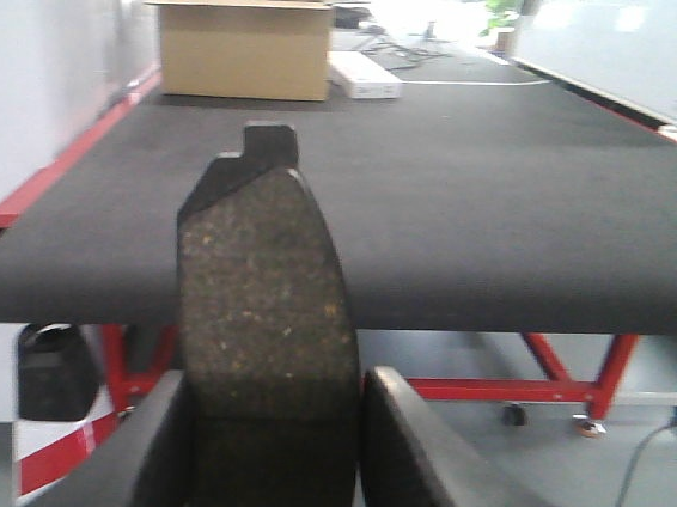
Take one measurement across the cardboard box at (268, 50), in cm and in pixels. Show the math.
Real span ≈ 43.8 cm
Edges: (160, 50), (329, 50)
Span in the image = 329 - 160 = 169 px
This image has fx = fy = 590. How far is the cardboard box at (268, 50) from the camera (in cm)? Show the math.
Distance = focal length * real span / span in the image = 590 * 43.8 / 169 = 152.9 cm
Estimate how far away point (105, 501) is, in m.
0.073
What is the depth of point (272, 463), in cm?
11.8
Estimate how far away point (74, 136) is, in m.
1.272
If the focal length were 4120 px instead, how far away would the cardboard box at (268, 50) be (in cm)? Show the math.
Distance = focal length * real span / span in the image = 4120 * 43.8 / 169 = 1067.8 cm
